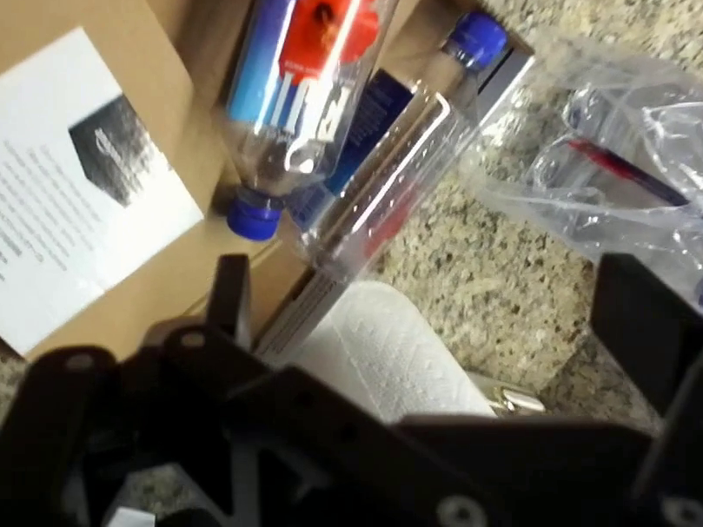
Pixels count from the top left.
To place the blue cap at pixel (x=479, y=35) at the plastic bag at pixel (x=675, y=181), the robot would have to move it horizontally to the right in the image.
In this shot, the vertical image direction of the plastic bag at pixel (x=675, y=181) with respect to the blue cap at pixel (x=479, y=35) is down.
